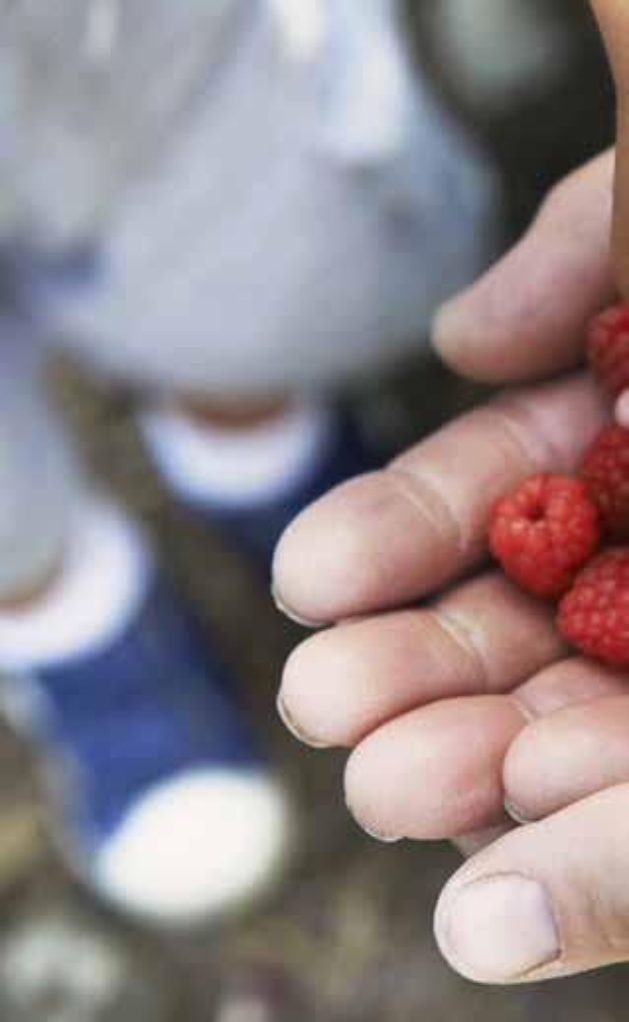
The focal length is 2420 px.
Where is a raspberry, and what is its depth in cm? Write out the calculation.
Position in the image: (545, 533)
Edge pixels: (529, 590), (562, 476)
Size in the image = sqrt((562 - 529)^2 + (590 - 476)^2) = 119 px
Actual size ≈ 1.8 cm
Distance = focal length * actual size / size in the image = 2420 * 1.8 / 119 = 36.6 cm
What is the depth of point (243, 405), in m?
0.506
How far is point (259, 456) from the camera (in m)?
0.509
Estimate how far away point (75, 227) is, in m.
0.445
